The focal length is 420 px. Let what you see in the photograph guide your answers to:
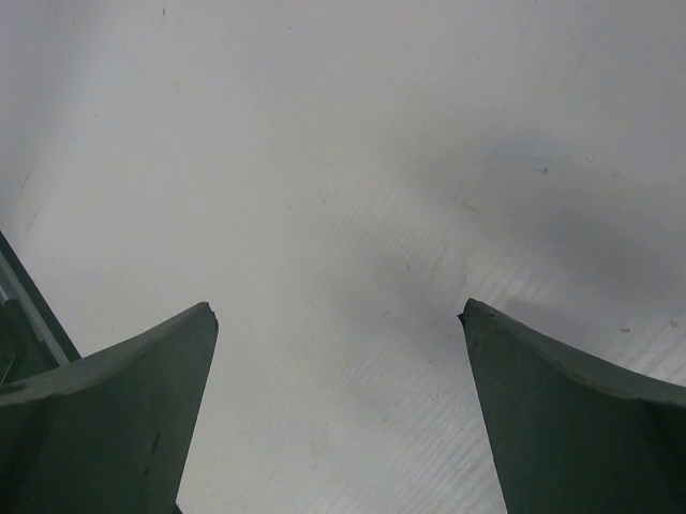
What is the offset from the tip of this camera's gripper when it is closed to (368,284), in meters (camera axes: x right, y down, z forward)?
(0.014, -0.006, 0.079)

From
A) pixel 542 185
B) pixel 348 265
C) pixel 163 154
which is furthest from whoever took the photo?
pixel 163 154

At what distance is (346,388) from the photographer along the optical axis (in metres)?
0.23

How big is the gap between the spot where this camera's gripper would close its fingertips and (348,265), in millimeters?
87

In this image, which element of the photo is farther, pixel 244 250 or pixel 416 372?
pixel 244 250

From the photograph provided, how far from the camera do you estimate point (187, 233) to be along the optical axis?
298 millimetres

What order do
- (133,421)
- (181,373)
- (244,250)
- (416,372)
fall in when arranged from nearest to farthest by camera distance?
(133,421)
(181,373)
(416,372)
(244,250)

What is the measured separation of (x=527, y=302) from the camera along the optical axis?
0.19 meters

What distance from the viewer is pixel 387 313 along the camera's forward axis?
8.74 inches

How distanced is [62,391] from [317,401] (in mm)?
176

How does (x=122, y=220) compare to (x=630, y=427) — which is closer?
(x=630, y=427)

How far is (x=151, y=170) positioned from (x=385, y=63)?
0.20 m

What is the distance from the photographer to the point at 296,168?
258 millimetres

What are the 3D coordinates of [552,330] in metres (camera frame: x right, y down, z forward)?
(0.093, 0.030, 0.185)

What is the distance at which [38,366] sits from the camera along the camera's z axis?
0.37 meters

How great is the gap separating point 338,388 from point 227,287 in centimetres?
10.1

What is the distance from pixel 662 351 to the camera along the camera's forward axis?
0.17 meters

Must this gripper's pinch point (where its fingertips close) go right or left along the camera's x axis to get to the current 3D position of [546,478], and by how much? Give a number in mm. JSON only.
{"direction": "right", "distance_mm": 46}

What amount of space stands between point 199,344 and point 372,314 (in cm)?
11.1

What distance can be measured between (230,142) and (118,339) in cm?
17.8

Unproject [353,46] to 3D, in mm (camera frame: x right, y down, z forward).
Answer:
(5, -128, 246)

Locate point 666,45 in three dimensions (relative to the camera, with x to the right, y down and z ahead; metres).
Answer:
(0.135, -0.091, 0.174)

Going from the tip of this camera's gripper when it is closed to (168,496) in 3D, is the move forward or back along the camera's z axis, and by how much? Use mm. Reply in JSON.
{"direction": "back", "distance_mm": 39}

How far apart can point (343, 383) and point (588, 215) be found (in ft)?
0.48

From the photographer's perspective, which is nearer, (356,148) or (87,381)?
(87,381)

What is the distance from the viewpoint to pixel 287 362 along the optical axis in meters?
0.25

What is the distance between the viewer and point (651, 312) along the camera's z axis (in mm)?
168
